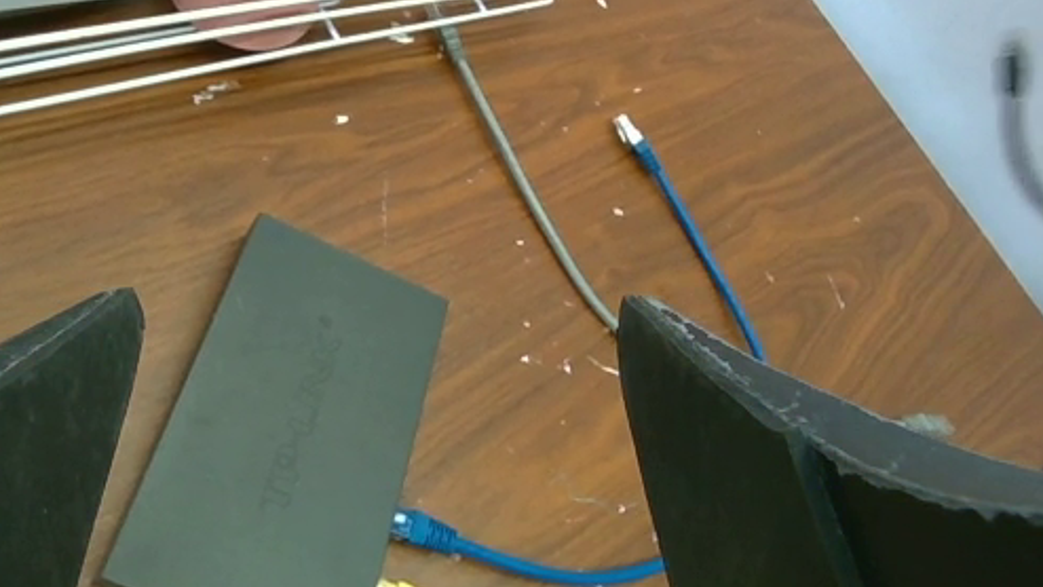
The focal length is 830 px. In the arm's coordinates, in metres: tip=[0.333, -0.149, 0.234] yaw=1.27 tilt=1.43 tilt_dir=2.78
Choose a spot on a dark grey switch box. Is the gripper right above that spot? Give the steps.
Dark grey switch box: at (254, 528)
Where the gripper would land: (178, 510)
Offset right in the image ≈ 0.029 m
Offset up in the image ≈ -0.005 m
Image right, in the arm's axes = (cos(yaw), sin(yaw)) = (cos(1.27), sin(1.27)) = (0.296, 0.955)
Image up, in the arm's axes = (-sin(yaw), cos(yaw)) = (-0.955, 0.296)
Move = offset right × image right + offset up × image up = 0.029 × (0.296, 0.955) + (-0.005) × (-0.955, 0.296) = (0.013, 0.026) m
Goal = tip + move = (0.333, -0.149) + (0.013, 0.026) = (0.346, -0.123) m
Length of the move = √(0.013² + 0.026²) = 0.029 m
Lined up (within 0.02 m)? 0.029 ≥ 0.02, so no
